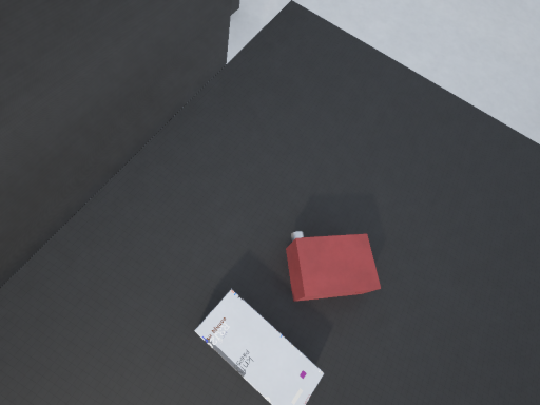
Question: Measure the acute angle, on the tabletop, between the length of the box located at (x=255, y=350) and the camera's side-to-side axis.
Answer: 39 degrees

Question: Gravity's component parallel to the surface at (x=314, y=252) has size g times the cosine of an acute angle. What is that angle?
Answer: 90 degrees

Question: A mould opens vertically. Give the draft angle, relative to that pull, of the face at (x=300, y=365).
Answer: 90 degrees

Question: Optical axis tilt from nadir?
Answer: 27 degrees

